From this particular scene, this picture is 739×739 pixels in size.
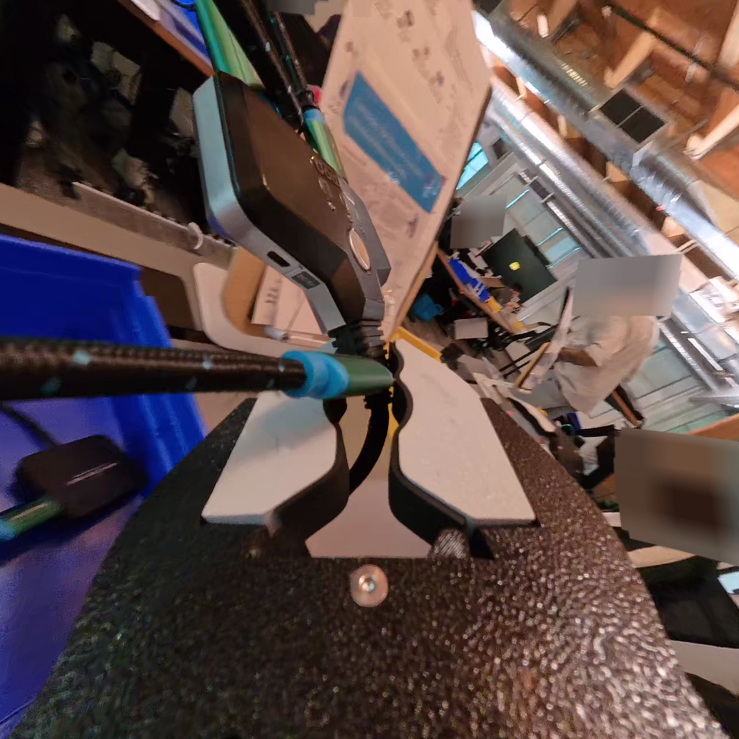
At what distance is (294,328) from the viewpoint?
1.279ft

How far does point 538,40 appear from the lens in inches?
143.17

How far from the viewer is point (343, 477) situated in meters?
0.08

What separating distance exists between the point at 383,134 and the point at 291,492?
1.348 feet

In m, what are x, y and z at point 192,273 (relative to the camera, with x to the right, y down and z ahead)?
(-0.267, -0.145, 0.478)

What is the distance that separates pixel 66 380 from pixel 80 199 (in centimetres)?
182.3

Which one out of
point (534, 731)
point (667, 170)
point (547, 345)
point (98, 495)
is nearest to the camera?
point (534, 731)

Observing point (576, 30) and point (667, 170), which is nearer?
point (667, 170)

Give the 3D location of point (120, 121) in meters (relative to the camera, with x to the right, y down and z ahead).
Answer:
(-1.258, -1.250, 1.604)

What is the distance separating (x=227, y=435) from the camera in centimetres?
8.1

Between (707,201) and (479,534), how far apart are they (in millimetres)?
4258

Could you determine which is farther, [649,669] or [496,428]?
[496,428]

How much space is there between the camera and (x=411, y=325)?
367.4 cm

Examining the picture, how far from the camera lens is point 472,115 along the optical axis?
1.546ft

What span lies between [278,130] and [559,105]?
202.07 inches

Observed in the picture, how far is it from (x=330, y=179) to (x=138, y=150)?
6.529 feet

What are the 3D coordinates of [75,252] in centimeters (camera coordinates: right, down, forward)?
(-23.1, -9.1, 24.9)

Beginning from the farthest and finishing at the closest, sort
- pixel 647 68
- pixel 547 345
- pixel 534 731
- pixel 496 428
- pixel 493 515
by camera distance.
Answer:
pixel 647 68
pixel 547 345
pixel 496 428
pixel 493 515
pixel 534 731

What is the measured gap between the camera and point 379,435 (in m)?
0.12

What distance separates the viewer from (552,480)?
69mm

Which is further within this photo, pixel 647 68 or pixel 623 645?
pixel 647 68

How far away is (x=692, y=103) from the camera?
10.652ft

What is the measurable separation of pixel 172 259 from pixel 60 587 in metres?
0.40
